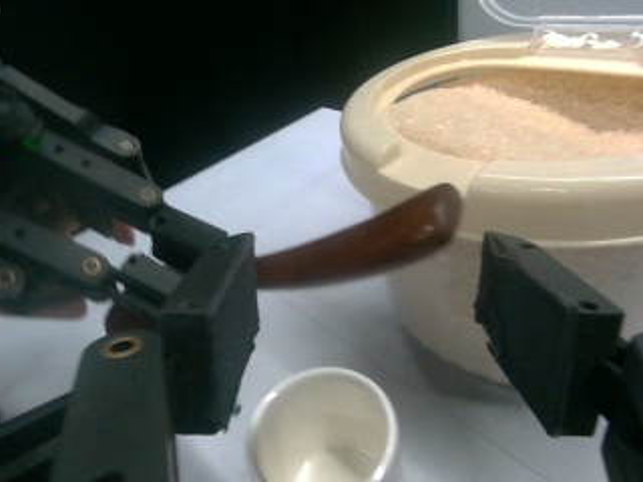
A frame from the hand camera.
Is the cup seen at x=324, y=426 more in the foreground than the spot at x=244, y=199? Yep.
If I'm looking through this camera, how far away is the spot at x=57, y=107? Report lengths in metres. The spot at x=57, y=107 sits about 0.154 m away.
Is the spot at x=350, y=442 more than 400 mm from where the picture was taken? Nope.
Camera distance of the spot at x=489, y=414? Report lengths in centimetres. I'd say 24.2 cm.
